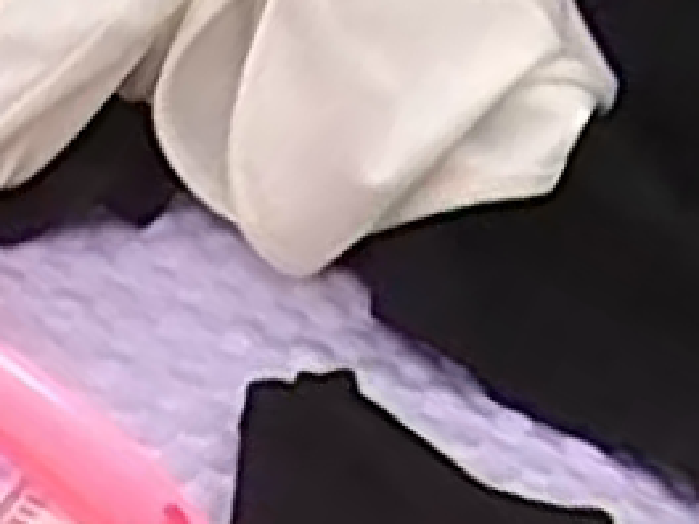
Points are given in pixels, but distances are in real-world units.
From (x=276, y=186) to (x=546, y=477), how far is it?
0.448 feet

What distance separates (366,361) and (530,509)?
0.291 ft

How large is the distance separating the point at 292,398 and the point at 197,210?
4.41 inches

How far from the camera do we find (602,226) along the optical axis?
64.6cm

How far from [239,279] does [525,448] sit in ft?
0.398

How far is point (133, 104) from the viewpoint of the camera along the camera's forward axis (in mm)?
715

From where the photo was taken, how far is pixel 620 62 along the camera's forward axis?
2.294ft

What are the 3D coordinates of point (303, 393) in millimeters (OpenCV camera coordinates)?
(-16, 43, 604)

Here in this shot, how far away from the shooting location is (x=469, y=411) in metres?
0.632

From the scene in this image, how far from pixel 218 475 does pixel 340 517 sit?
0.142ft

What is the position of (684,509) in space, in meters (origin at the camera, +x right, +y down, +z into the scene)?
(0.112, 0.083, 0.623)

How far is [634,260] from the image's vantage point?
0.648 m

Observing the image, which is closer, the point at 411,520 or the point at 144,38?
the point at 411,520

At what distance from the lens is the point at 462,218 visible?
0.657 metres

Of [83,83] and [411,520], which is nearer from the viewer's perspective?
[411,520]

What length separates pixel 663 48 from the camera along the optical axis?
697mm

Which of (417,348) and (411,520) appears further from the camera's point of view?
(417,348)

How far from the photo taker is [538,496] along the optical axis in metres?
0.606

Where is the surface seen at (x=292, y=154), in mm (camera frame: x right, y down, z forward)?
(-20, -38, 634)

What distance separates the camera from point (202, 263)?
2.199ft

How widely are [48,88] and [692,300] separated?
247 millimetres
